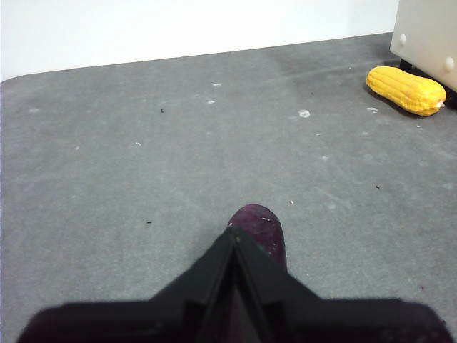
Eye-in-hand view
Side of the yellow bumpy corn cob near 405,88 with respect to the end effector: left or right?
right
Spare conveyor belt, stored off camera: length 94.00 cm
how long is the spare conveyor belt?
94.00 cm
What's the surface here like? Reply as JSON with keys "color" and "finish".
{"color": "dark grey", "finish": "matte with scuffs and specks"}
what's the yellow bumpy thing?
a corn cob, likely a toy
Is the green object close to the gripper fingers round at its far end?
It's rounded at that end, but it's dark purple, not green.
